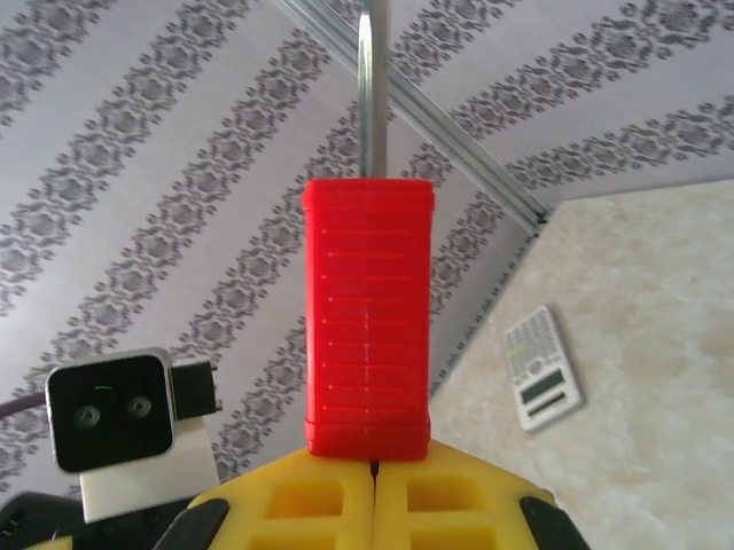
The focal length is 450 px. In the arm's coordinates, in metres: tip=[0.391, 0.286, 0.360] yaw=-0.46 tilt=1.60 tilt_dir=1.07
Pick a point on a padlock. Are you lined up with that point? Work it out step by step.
Padlock: pixel (367, 320)
Spot straight below the gripper: below the picture
Offset right in the picture ~ 0.026 m
Offset up in the picture ~ -0.007 m, ignoring height (the point only appears above the landing spot because of the viewpoint)
Picture right, in the arm's axes = (cos(yaw), sin(yaw)) = (cos(-0.46), sin(-0.46)) = (0.896, -0.444)
Picture up, in the arm's axes = (-sin(yaw), cos(yaw)) = (0.444, 0.896)
Move = offset right * picture right + offset up * picture up = 0.026 * (0.896, -0.444) + (-0.007) * (0.444, 0.896) = (0.020, -0.018) m
New position = tip + move = (0.391, 0.286) + (0.020, -0.018) = (0.411, 0.268) m
Distance to move = sqrt(0.020**2 + (-0.018)**2) = 0.027 m
Lined up (within 0.02 m)? 0.027 >= 0.02, so no
